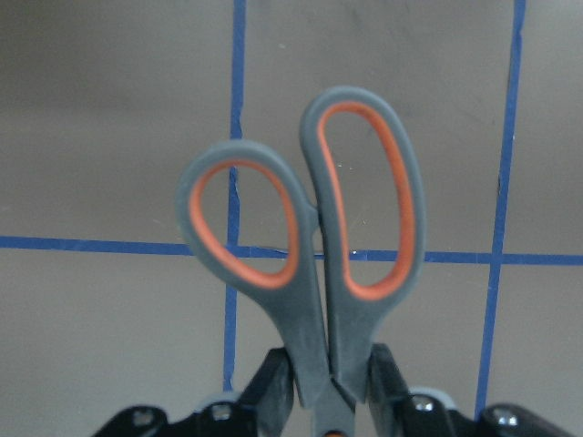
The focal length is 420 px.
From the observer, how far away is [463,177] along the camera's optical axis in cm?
37.4

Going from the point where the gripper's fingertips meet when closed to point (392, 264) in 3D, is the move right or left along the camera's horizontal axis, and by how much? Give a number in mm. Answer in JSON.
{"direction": "right", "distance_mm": 76}

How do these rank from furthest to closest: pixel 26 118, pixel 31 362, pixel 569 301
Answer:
pixel 569 301
pixel 31 362
pixel 26 118

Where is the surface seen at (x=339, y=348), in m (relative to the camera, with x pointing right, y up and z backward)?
(0.016, -0.043, -0.142)

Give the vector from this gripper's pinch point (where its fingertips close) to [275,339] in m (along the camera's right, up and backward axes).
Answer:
(-0.027, -0.049, -0.216)

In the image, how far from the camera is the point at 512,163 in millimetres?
376

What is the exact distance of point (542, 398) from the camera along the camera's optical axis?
0.41 meters

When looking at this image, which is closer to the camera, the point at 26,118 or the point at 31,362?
the point at 26,118

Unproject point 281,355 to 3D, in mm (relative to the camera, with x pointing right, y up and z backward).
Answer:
(-4, -48, -148)

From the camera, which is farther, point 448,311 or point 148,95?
point 448,311

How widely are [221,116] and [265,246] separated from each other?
0.12 m

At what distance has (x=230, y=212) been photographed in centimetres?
36.1

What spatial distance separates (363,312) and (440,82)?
28.7 cm

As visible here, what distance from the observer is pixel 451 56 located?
1.185 feet

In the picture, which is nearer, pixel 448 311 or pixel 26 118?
pixel 26 118

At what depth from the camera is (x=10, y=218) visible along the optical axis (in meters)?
0.35

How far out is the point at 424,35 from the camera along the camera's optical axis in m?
0.36

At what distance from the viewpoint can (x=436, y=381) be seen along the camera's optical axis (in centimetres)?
39.4

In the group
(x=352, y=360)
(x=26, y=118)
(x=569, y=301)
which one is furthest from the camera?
(x=569, y=301)

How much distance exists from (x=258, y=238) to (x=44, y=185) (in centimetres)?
18.0

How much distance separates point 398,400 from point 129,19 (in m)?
0.34

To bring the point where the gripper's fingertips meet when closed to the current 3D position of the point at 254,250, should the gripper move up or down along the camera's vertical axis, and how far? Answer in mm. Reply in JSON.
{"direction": "up", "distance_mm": 31}

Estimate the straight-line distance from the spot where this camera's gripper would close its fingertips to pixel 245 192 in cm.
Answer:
22.1

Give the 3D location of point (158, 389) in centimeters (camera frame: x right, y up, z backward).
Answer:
(-11.8, -15.0, -37.3)

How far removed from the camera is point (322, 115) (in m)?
0.28

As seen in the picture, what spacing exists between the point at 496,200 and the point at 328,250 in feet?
0.97

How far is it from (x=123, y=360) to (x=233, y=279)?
11.07 inches
